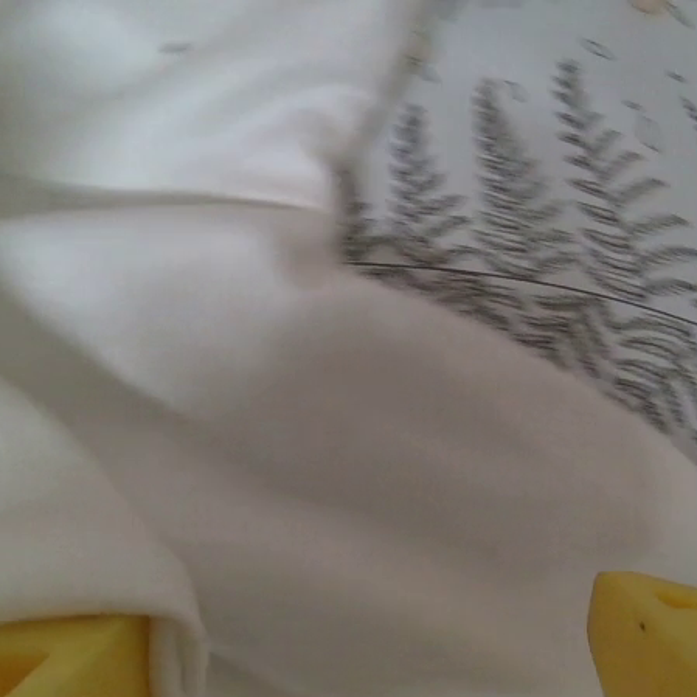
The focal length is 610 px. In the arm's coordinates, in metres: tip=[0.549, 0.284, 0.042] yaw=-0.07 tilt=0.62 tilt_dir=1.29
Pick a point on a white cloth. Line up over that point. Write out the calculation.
White cloth: at (364, 488)
Where the gripper would land: (369, 583)
Offset right in the image: about 0.000 m
Offset up in the image: about 0.017 m
Image right, in the arm's axes = (cos(yaw), sin(yaw)) = (cos(-0.07), sin(-0.07)) = (0.998, -0.070)
Image up, in the arm's axes = (-sin(yaw), cos(yaw)) = (0.070, 0.998)
Move = offset right * image right + offset up * image up = 0.000 * (0.998, -0.070) + 0.017 * (0.070, 0.998) = (0.001, 0.017) m
New position = tip + move = (0.549, 0.284) + (0.001, 0.017) = (0.550, 0.301) m
Length of the move = sqrt(0.001^2 + 0.017^2) = 0.017 m
Already lined up (within 0.02 m)? 0.017 < 0.02, so yes
